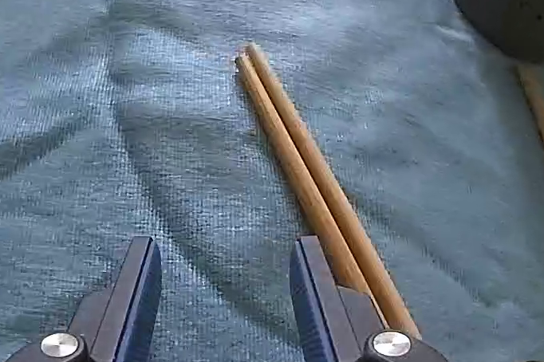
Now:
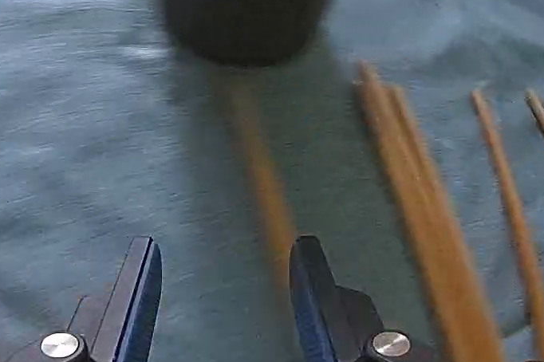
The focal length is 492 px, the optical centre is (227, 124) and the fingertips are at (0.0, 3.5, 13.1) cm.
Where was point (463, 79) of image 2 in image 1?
out of view
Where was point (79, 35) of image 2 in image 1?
[401, 8]
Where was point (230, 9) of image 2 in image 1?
[536, 10]
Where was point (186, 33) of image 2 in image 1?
[485, 25]
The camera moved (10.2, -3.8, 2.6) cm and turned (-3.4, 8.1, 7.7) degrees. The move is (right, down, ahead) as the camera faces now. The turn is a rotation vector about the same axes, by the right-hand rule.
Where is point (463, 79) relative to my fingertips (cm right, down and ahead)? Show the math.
In image 1: out of view, so can't triangulate
Depth: about 21.9 cm
Right of the camera: about 11.5 cm
Down from the camera: about -2.2 cm
From the fingertips = (right, down, depth) - fingertips = (11.5, -2.2, 21.9) - (0.0, 3.5, 13.1) = (11.5, -5.7, 8.8) cm
Between the fingers? no
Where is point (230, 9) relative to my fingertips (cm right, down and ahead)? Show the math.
In image 1: (536, 10)
Lens distortion: too large to triangulate
Depth: about 17.2 cm
Right of the camera = (x - centre x) * depth / focal length = (230 - 227) * 17.2 / 492 = 0.1 cm
Down from the camera = (y - centre y) * depth / focal length = (9 - 124) * 17.2 / 492 = -4.0 cm
From the fingertips = (right, down, depth) - fingertips = (0.1, -4.0, 17.2) - (0.0, 3.5, 13.1) = (0.1, -7.5, 4.1) cm
Between the fingers? no
